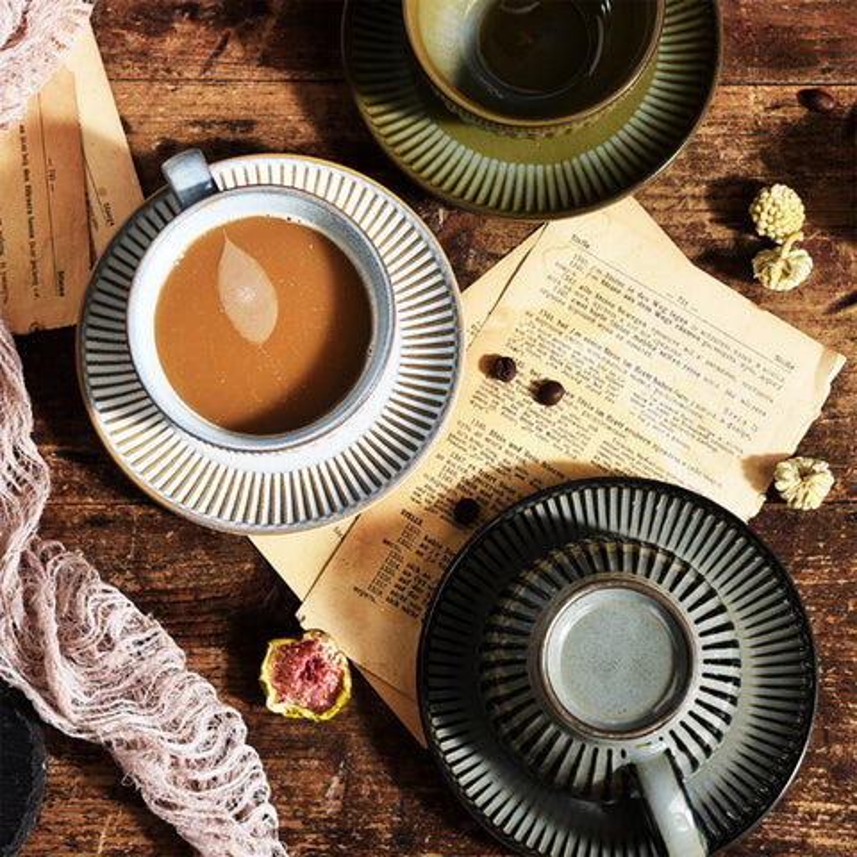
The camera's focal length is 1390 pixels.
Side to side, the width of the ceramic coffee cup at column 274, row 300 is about 9.8 cm.
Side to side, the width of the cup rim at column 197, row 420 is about 9.8 cm.
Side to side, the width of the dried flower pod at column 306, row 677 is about 3.5 cm.
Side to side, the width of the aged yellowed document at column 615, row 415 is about 13.7 cm.
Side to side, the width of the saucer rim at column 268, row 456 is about 14.7 cm.
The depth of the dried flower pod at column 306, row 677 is 55.4 cm.
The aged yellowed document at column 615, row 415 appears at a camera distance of 57.0 cm.
